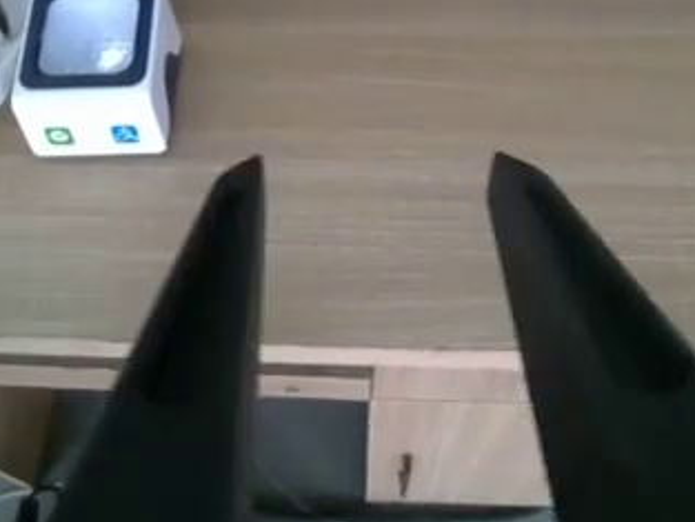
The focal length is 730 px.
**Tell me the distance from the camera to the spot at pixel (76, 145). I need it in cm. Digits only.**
47.2

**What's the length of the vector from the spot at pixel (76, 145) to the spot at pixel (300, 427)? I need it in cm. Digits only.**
71.1

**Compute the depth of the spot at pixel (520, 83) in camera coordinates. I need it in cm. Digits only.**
51.8

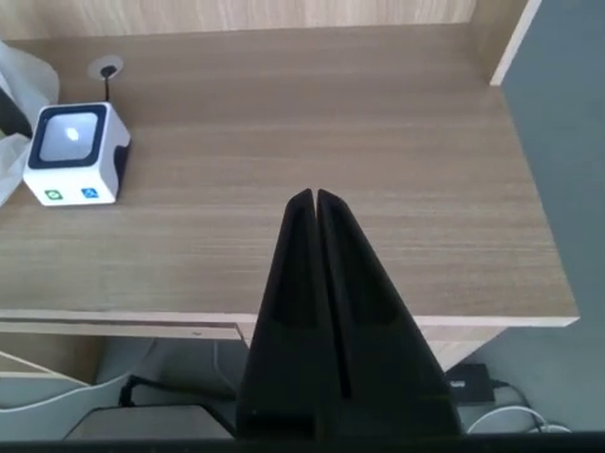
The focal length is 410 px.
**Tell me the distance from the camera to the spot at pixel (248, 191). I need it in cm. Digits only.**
48.9

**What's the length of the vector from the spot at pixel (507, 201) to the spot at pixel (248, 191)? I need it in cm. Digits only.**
30.1

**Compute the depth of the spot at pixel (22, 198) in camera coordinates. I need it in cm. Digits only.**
48.3

